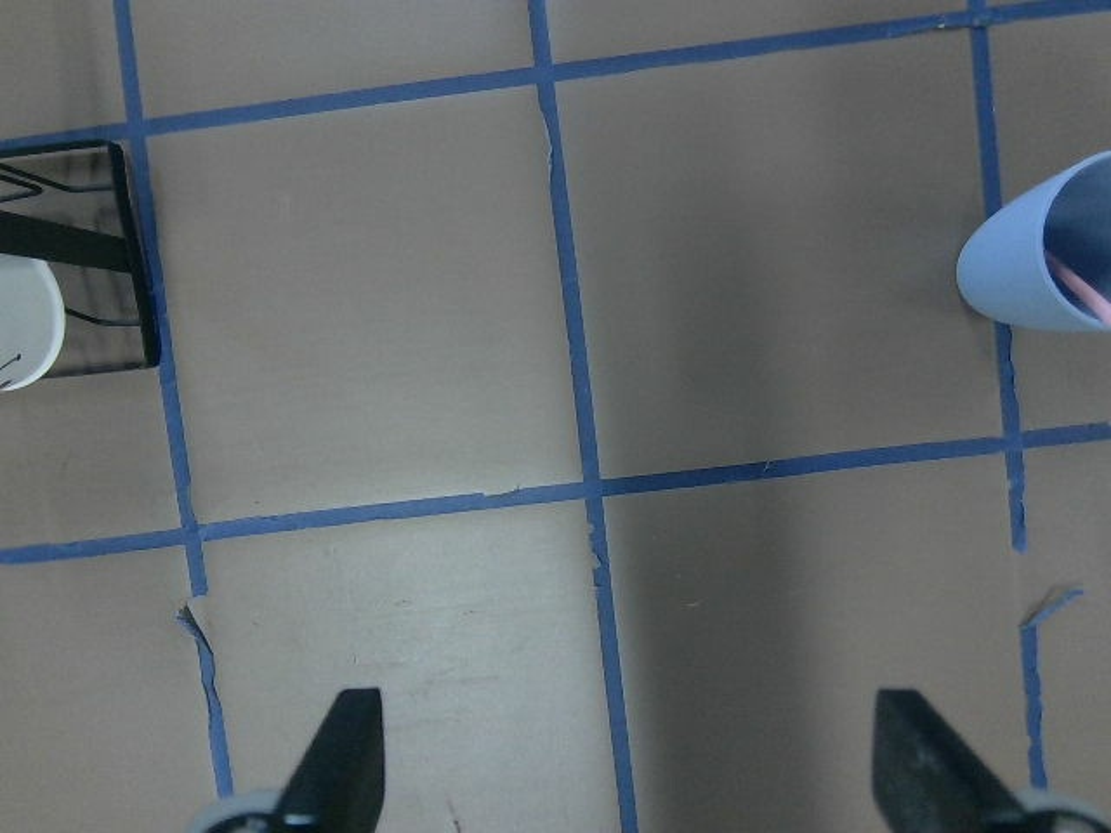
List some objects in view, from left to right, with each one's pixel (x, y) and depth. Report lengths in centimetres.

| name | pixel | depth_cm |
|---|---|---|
| white cup | [32, 304] | 38.9 |
| black wire rack | [70, 207] | 46.6 |
| light blue cup | [1002, 271] | 39.0 |

